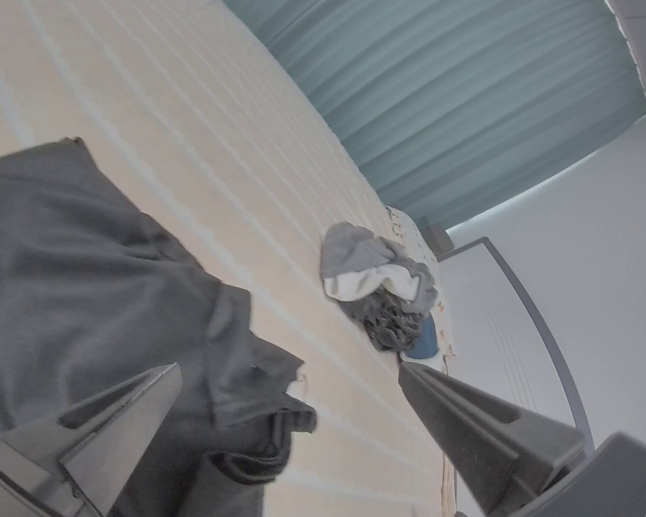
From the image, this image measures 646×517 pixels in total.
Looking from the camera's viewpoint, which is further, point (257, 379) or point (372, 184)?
point (372, 184)

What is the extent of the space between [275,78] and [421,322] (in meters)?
0.901

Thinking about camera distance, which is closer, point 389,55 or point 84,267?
point 84,267

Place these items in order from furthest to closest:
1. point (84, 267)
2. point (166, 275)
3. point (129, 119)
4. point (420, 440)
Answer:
point (420, 440) → point (129, 119) → point (166, 275) → point (84, 267)

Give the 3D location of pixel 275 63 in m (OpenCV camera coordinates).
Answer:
(-0.189, -0.895, 0.877)

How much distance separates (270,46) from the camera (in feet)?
3.791

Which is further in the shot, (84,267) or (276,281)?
(276,281)

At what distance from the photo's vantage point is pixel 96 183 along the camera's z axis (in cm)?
11.1

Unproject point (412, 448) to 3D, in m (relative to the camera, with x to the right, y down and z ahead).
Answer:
(0.201, 0.397, 0.413)

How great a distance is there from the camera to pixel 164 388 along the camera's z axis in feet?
0.252

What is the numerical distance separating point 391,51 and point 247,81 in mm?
1164

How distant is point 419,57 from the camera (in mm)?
1093

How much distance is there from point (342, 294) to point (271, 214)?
0.518 ft

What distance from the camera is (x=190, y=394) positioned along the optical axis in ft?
0.411

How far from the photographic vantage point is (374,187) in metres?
1.597

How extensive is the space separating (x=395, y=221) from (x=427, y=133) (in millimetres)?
669

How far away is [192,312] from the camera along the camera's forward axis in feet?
0.471

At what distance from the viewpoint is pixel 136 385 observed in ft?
0.207

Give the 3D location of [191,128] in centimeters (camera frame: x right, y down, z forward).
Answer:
(-16.5, -16.9, 25.0)

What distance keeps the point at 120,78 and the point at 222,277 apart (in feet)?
0.897

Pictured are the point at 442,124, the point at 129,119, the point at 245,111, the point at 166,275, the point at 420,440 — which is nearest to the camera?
the point at 166,275

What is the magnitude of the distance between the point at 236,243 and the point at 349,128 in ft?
4.709

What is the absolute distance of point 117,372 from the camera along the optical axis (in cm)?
8.9
